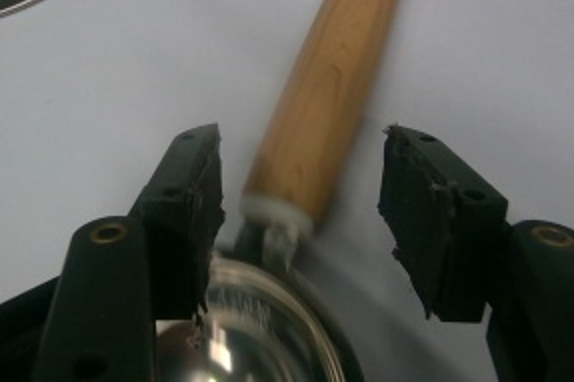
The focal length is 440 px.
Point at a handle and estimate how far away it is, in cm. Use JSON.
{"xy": [331, 83], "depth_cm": 12.0}
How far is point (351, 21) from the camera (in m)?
0.132
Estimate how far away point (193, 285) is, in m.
0.074
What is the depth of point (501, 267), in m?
0.068
